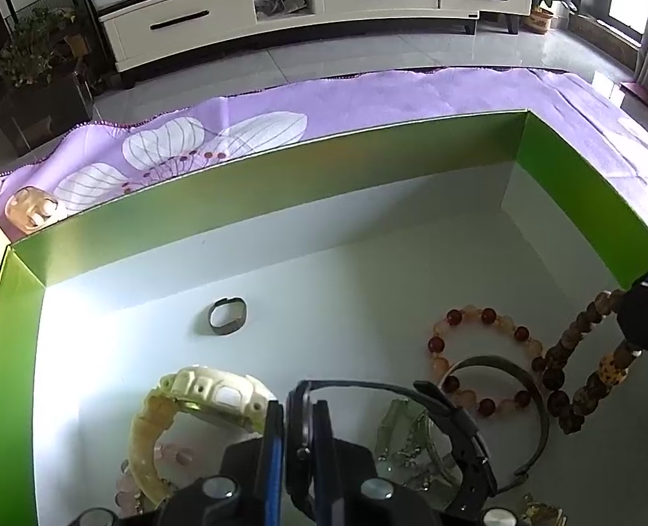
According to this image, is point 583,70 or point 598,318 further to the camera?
point 583,70

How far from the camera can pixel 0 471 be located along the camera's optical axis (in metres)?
0.090

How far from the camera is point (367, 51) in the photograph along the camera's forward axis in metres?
1.503

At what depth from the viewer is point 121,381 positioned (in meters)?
0.174

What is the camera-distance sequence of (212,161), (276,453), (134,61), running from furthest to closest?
(134,61) > (212,161) > (276,453)

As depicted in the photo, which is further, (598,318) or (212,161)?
(212,161)

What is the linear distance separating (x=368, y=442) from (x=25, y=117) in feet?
5.591

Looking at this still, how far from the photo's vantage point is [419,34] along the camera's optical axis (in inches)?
65.26

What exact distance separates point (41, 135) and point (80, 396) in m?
1.601

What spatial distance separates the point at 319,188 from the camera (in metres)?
0.186

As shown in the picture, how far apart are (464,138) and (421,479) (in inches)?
6.38

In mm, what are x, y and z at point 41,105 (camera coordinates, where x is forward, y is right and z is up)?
(1177, -1075, 662)

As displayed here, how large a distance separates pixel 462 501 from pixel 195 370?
0.112m

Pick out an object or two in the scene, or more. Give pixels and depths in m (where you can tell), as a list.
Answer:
- cream watch (198,412): 0.138 m
- small dark ring (227,315)
- thin dark bangle (544,416)
- brown bead bracelet (576,366)
- red-and-amber bead bracelet (482,318)
- black watch (450,437)

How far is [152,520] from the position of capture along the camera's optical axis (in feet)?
0.215

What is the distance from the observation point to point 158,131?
328 mm

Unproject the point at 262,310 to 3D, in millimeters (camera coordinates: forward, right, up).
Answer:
(198, -31, -24)

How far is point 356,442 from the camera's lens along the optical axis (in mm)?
154
